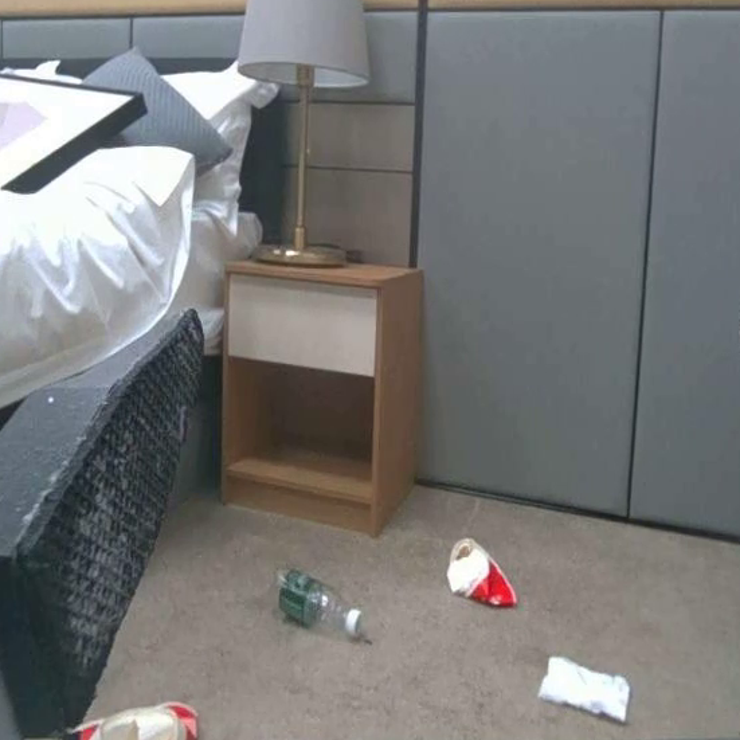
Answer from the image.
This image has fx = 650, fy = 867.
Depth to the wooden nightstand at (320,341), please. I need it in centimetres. 134.2 cm.
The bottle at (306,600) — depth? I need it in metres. 1.097 m.
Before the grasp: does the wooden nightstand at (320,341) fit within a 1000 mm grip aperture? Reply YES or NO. YES.
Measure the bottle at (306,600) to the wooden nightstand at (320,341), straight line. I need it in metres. 0.403 m.
